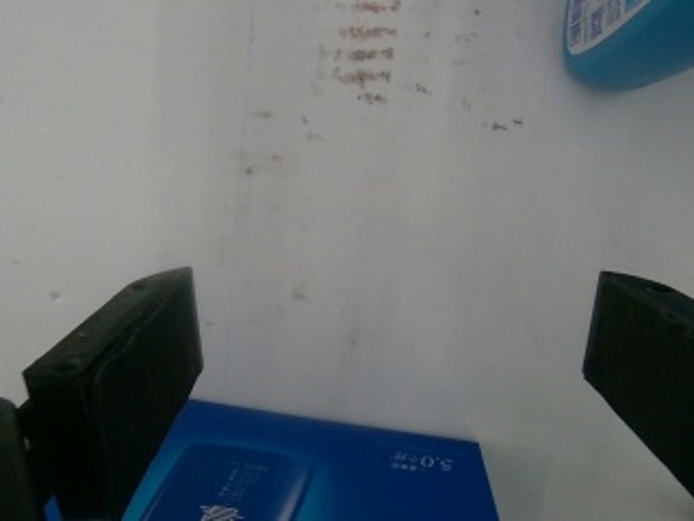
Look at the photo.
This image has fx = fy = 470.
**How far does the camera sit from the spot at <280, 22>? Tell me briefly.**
In camera coordinates, the spot at <280, 22> has a depth of 24.9 cm.

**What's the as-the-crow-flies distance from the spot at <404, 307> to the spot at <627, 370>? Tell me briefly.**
distance from the spot at <404, 307> to the spot at <627, 370> is roughly 19.1 cm

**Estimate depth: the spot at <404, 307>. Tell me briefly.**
The spot at <404, 307> is at a depth of 27.1 cm.

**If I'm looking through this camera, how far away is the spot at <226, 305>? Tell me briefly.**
From the viewpoint of this photo, the spot at <226, 305> is 28.1 cm away.

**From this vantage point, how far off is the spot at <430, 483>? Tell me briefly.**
Looking through the camera, the spot at <430, 483> is about 24.1 cm away.

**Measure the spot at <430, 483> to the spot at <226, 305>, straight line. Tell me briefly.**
Measured point to point, the spot at <430, 483> and the spot at <226, 305> are 15.0 cm apart.

